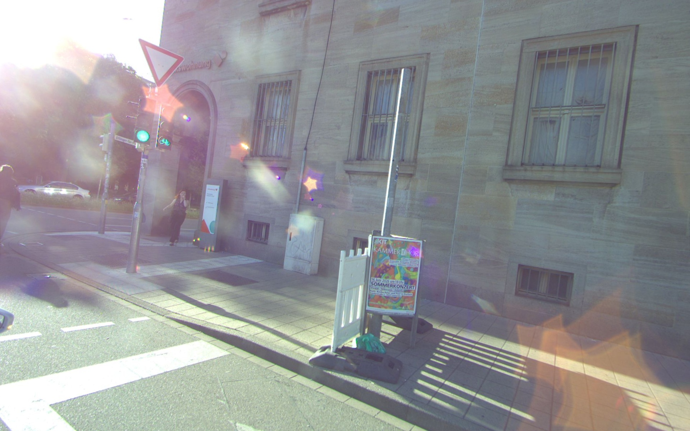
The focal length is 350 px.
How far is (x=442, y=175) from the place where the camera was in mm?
6952

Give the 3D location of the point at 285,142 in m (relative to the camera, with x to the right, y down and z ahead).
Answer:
(-1.53, -2.01, 8.99)

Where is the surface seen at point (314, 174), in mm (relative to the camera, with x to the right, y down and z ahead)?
(-761, -1183, 8555)

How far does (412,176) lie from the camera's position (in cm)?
718

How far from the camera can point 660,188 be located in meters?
5.25

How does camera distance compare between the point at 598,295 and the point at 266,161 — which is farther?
the point at 266,161

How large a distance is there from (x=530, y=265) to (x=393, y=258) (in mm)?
3242

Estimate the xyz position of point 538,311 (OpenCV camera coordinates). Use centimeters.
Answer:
(323, 139, 596)

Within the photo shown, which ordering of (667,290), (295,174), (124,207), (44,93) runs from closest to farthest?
(667,290)
(295,174)
(124,207)
(44,93)

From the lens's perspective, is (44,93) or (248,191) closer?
(248,191)

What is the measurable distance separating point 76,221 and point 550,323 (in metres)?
17.3

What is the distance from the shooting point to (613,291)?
547 cm

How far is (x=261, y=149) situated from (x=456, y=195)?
5.66 metres

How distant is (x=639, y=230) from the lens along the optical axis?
5.35 metres

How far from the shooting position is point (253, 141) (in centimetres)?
964

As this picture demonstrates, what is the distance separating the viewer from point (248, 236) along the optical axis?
9702 millimetres

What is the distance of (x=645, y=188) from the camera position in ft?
17.5

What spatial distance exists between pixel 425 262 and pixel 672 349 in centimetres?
406

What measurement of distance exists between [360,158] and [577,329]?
202 inches

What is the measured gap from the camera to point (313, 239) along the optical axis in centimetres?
808

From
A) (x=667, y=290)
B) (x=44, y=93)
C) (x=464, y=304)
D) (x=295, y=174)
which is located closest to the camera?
(x=667, y=290)

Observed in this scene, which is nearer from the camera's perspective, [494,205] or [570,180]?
[570,180]

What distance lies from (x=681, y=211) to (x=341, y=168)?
5.91 metres
